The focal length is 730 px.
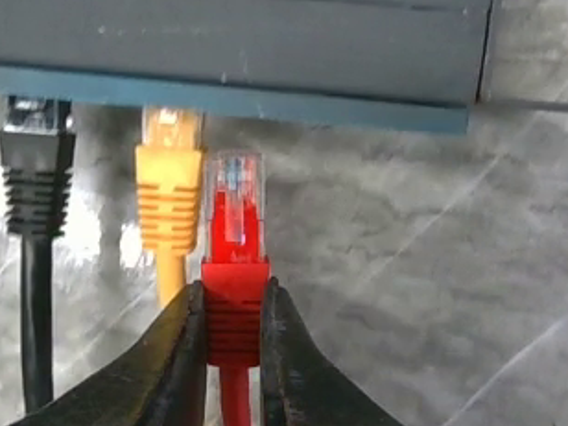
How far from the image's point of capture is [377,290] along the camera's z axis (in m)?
0.175

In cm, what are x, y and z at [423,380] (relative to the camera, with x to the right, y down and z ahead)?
(3.4, 4.1, 17.9)

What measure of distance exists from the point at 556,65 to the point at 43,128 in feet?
0.368

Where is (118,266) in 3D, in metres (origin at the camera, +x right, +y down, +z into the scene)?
(-0.041, 0.013, 0.178)

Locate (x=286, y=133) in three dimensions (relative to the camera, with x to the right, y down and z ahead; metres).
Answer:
(0.001, -0.018, 0.170)

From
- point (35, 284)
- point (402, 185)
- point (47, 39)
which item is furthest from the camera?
point (402, 185)

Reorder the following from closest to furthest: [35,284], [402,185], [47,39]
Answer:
[47,39], [35,284], [402,185]

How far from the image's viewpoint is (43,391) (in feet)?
0.508

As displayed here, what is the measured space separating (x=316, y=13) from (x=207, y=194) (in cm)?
4.7

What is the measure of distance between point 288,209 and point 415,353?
4.7cm

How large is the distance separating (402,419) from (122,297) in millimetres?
76

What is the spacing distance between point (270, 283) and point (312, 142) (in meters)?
0.040

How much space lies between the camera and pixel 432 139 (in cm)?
16.9

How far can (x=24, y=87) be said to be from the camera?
12.9 centimetres

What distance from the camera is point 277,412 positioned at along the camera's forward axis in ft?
0.281

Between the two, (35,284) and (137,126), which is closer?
(35,284)

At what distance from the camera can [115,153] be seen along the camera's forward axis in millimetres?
173

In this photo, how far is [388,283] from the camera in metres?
0.175

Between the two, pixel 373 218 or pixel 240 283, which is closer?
pixel 240 283

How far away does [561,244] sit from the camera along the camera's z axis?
0.563ft

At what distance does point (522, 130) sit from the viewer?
16.8 centimetres

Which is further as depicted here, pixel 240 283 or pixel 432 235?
pixel 432 235

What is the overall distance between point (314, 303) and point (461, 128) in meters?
0.066
